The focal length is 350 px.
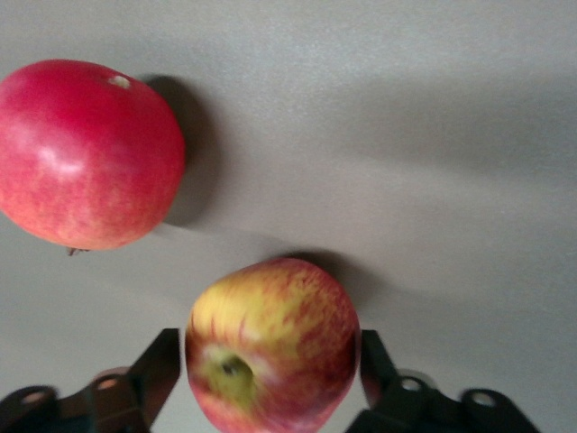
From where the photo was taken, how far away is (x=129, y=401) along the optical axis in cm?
9.8

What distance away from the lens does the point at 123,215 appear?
0.13 m

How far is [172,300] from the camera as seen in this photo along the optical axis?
21.9 cm

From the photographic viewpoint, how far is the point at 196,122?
0.17 meters

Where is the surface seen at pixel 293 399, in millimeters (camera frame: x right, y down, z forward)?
(1, 63, 123)

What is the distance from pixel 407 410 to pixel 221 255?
0.13m

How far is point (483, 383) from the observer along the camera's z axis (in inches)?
6.67

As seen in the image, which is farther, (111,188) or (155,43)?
(155,43)

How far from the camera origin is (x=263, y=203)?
0.18 metres

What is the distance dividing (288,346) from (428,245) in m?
0.08

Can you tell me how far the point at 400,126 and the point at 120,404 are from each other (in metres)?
0.14

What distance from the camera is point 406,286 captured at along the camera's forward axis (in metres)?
0.17

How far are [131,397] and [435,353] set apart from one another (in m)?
0.14

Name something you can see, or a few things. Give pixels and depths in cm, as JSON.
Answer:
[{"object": "plain red pomegranate", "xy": [86, 153], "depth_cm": 12.0}]

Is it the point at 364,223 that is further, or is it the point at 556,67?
the point at 364,223

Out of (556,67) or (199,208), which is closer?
(556,67)

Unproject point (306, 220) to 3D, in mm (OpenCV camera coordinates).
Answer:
(7, 0, 172)

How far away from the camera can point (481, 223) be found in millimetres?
146
